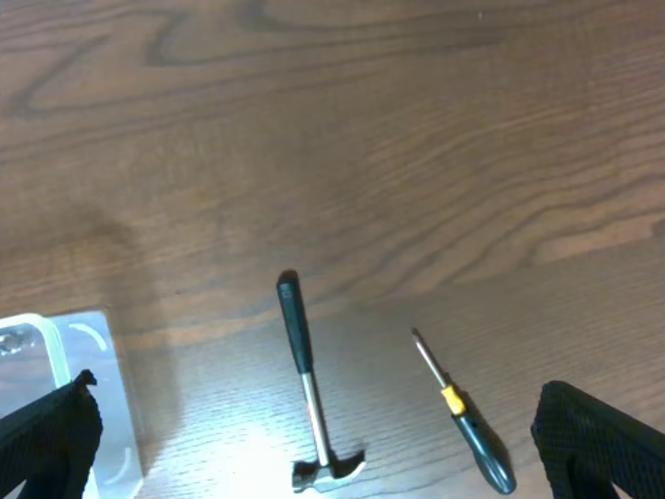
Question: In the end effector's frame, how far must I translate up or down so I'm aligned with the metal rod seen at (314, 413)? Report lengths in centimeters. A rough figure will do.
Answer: 22 cm down.

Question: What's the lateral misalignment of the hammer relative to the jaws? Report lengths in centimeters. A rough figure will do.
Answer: 1 cm right.

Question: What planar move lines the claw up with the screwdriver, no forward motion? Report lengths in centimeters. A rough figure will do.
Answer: 15 cm right; 24 cm down.

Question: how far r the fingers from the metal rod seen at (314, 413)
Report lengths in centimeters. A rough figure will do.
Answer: 32 cm.

